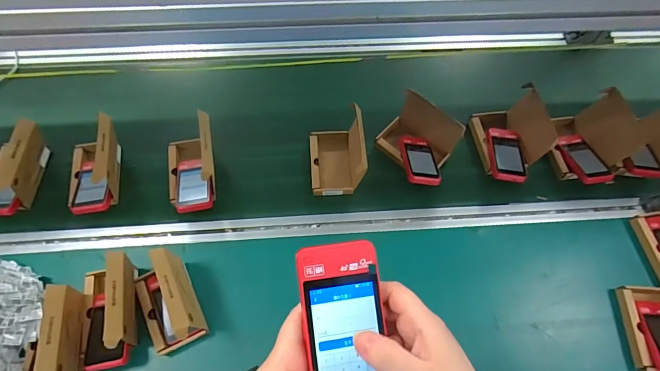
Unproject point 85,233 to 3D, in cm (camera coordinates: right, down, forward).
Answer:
(-47.0, 9.2, 74.5)

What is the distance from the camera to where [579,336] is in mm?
666

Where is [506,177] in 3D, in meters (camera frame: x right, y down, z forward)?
(0.357, -0.016, 0.787)

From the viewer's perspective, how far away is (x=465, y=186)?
0.820m

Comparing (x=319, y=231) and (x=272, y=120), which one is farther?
(x=272, y=120)

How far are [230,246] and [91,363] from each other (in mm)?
267

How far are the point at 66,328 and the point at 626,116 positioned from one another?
1133 millimetres

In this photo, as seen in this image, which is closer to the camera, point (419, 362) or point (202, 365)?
point (419, 362)

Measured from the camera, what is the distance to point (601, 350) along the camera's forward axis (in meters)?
0.655

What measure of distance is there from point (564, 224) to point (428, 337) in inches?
24.82

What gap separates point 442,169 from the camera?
83.3cm

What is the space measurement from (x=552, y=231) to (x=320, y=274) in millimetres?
651

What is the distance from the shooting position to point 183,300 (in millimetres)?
582

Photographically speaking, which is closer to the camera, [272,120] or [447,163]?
[447,163]

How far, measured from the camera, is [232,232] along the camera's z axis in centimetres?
73.9

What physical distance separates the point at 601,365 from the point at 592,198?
36.6 centimetres

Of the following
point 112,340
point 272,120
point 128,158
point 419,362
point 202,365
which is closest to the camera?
point 419,362

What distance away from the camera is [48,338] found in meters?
0.536

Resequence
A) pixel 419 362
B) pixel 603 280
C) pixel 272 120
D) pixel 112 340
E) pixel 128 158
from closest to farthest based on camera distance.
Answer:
pixel 419 362, pixel 112 340, pixel 603 280, pixel 128 158, pixel 272 120

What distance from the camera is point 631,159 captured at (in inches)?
33.80

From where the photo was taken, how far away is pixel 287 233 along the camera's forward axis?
0.737m

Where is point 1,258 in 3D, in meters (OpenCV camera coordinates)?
(-0.569, 0.126, 0.674)

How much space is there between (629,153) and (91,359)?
1.116m
